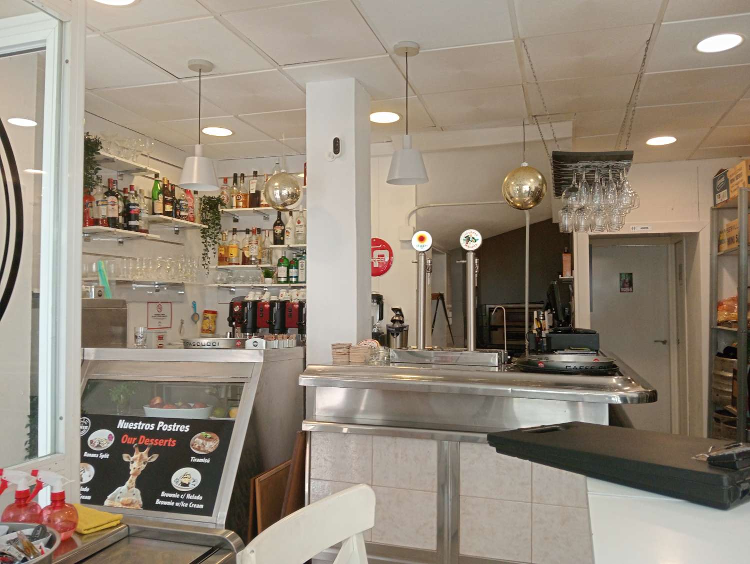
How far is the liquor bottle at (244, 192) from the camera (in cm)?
492.2
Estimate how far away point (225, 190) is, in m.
4.93
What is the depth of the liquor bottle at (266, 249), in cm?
480.6
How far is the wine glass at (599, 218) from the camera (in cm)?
356.9
